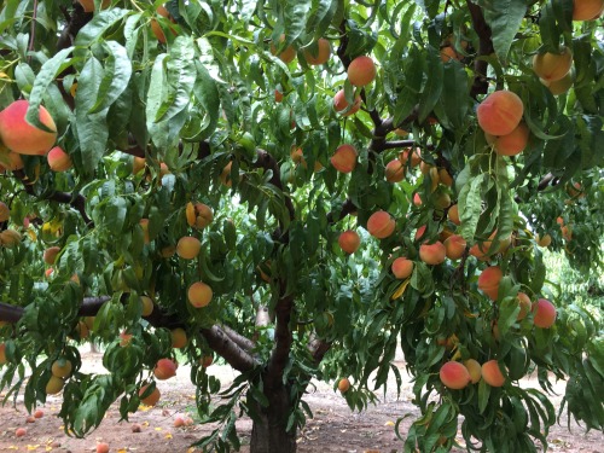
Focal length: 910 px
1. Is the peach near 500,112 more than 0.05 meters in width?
Yes.
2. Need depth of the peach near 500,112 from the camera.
~1.39 meters.
